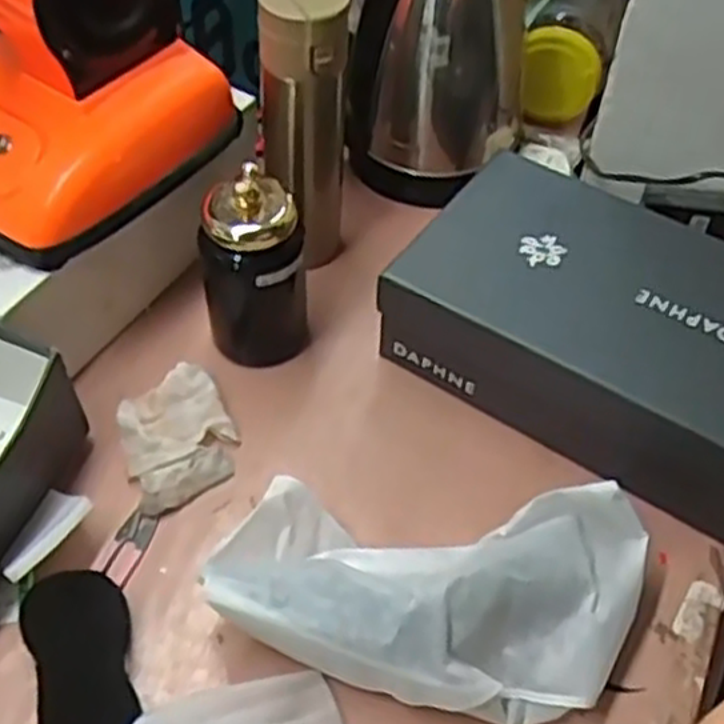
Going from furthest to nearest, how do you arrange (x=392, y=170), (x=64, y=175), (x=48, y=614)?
(x=392, y=170), (x=64, y=175), (x=48, y=614)

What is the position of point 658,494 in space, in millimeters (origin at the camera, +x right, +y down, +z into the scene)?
(210, 94, 672)

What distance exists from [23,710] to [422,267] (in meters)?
0.398

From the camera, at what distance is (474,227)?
0.702 meters

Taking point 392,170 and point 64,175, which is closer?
point 64,175

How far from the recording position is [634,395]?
2.055ft

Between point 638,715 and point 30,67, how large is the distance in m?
0.594

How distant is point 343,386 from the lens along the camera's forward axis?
732 mm

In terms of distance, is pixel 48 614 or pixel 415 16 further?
pixel 415 16

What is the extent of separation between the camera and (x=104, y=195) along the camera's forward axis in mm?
665

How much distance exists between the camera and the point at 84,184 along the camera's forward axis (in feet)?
2.148

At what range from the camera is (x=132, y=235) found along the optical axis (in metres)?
0.747

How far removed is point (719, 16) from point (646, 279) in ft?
0.731

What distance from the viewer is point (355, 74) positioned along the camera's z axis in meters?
0.806

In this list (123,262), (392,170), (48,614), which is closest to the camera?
(48,614)

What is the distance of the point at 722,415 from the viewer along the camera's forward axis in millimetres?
612

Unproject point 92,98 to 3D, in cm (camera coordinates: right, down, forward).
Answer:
(-18.7, -18.3, 65.4)

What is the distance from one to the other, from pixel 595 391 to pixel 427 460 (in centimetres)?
14.3

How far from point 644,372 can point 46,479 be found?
0.415 m

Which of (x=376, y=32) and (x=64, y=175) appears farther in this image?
(x=376, y=32)

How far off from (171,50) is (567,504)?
0.431 m

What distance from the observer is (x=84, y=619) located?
585 millimetres

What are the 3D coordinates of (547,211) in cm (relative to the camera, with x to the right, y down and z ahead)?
(13.7, -11.1, 70.6)
